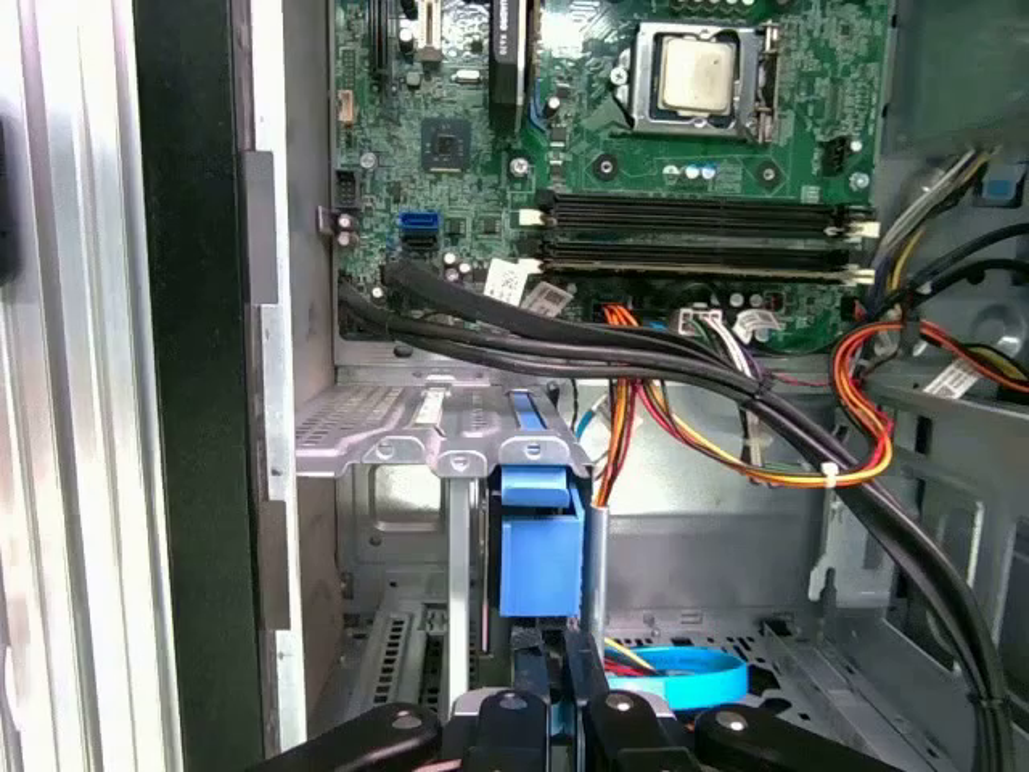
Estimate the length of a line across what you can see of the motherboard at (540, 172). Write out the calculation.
Real span: about 24.1 cm
Opposite edges: (337, 171), (872, 176)
Apparent span = sqrt((872 - 337)^2 + (176 - 171)^2) = 535 px
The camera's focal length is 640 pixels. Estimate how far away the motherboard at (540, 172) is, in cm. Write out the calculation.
Depth = focal length * real span / apparent span = 640 * 24.1 / 535 = 28.8 cm
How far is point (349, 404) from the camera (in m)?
0.243
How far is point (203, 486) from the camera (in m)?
0.137
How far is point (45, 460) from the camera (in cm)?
30.4
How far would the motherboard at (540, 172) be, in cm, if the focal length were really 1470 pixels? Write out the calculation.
Depth = focal length * real span / apparent span = 1470 * 24.1 / 535 = 66.2 cm
